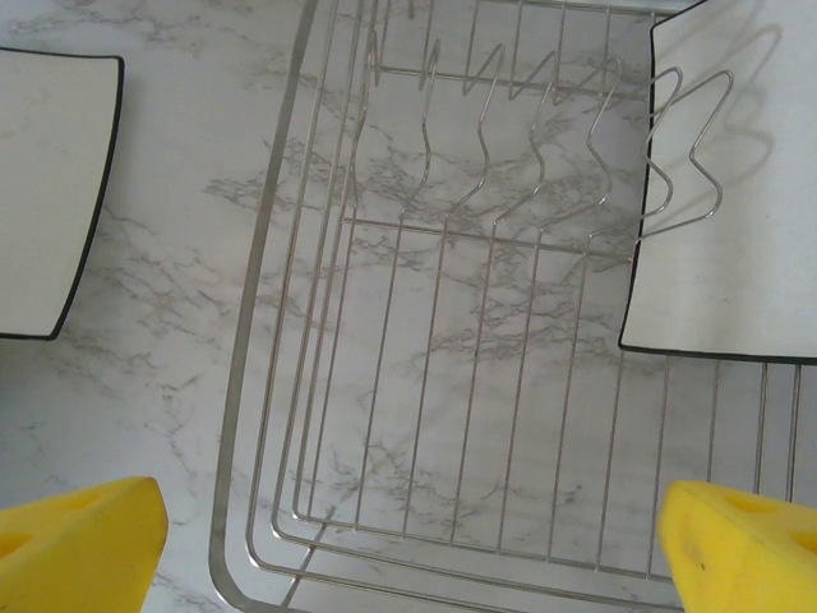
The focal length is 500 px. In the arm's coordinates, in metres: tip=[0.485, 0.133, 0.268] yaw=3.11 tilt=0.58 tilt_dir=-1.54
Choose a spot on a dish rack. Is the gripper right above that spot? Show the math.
Dish rack: pixel (447, 439)
Going straight down, the gripper lands at: (428, 419)
Error right in the picture ≈ 0.013 m
Error up in the picture ≈ -0.014 m
Picture right, in the arm's axes = (cos(yaw), sin(yaw)) = (cos(3.11), sin(3.11)) = (-1.000, 0.032)
Picture up, in the arm's axes = (-sin(yaw), cos(yaw)) = (-0.032, -1.000)
Move = error right * picture right + error up * picture up = 0.013 * (-1.000, 0.032) + (-0.014) * (-0.032, -1.000) = (-0.013, 0.014) m
Target = tip + move = (0.485, 0.133) + (-0.013, 0.014) = (0.472, 0.147) m
Length of the move = sqrt((-0.013)^2 + 0.014^2) = 0.019 m
Lined up (within 0.02 m)? 0.019 < 0.02, so yes
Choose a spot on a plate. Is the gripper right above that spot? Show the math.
Plate: pixel (60, 101)
Going straight down, the gripper lands at: (428, 419)
Error right in the picture ≈ -0.281 m
Error up in the picture ≈ 0.235 m
Picture right, in the arm's axes = (cos(yaw), sin(yaw)) = (cos(3.11), sin(3.11)) = (-1.000, 0.032)
Picture up, in the arm's axes = (-sin(yaw), cos(yaw)) = (-0.032, -1.000)
Move = error right * picture right + error up * picture up = -0.281 * (-1.000, 0.032) + 0.235 * (-0.032, -1.000) = (0.273, -0.244) m
Target = tip + move = (0.485, 0.133) + (0.273, -0.244) = (0.758, -0.111) m
Length of the move = sqrt(0.273^2 + (-0.244)^2) = 0.366 m
Lined up (within 0.02 m)? 0.366 >= 0.02, so no
